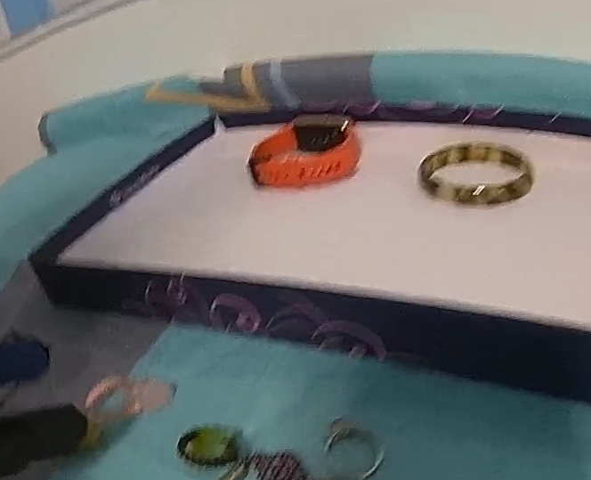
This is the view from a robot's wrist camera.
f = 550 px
The distance from the camera to the spot at pixel x=560, y=279 is 8.0in.
The depth gap between the spot at pixel x=237, y=458 and the farther spot at pixel x=366, y=161 is 6.5in.
When the spot at pixel x=589, y=427 and the spot at pixel x=416, y=258 are compared by camera distance, the farther is the spot at pixel x=416, y=258.
The spot at pixel x=147, y=198 has a depth from the camera of 13.6in.
Between the spot at pixel x=366, y=161 and the spot at pixel x=416, y=258, the distance is 4.4in.
In camera coordinates, the spot at pixel x=562, y=400 has a depth of 6.0in.
The spot at pixel x=147, y=198 and the spot at pixel x=589, y=427 sit about 11.3in from each other.
